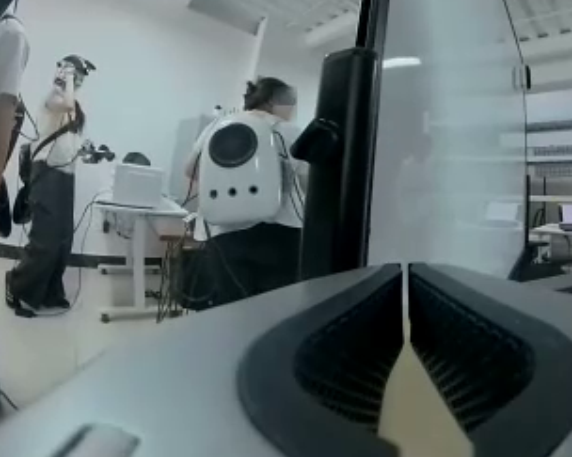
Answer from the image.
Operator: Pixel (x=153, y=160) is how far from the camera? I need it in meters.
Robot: From the viewpoint of this photo, pixel (x=153, y=160) is 3.013 m away.
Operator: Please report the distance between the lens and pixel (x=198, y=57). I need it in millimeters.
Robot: Pixel (x=198, y=57) is at a depth of 2978 mm.
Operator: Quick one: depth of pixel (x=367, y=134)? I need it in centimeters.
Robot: Seen from the camera, pixel (x=367, y=134) lies at a depth of 14.8 cm.
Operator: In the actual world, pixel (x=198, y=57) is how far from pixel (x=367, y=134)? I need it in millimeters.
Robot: Between pixel (x=198, y=57) and pixel (x=367, y=134), the distance is 3528 mm.
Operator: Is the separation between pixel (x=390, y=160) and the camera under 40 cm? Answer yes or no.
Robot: yes
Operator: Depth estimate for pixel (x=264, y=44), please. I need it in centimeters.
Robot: Pixel (x=264, y=44) has a depth from the camera of 305.8 cm.
